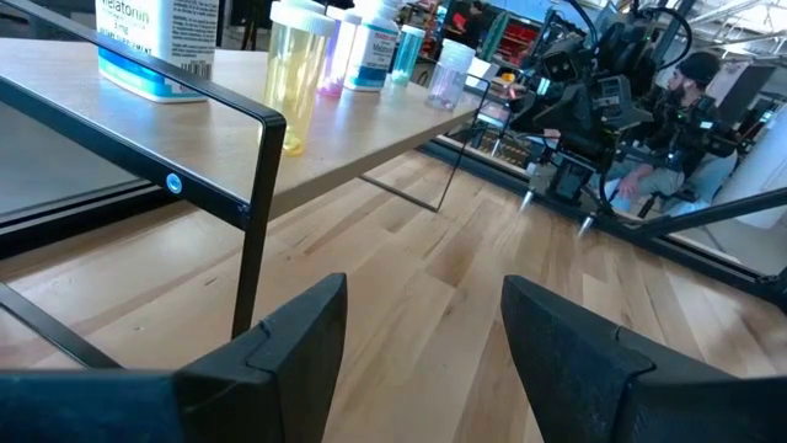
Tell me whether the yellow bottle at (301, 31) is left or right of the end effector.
Left.
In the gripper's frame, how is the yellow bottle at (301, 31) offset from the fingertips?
Left: 1.9 inches; up: 2.9 inches; forward: 3.0 inches.
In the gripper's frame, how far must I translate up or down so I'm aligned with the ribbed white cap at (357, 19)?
Up: 4.1 inches.
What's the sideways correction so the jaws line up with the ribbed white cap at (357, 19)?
Left: 1.7 inches.
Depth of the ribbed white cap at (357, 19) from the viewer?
Approx. 12.9 inches.
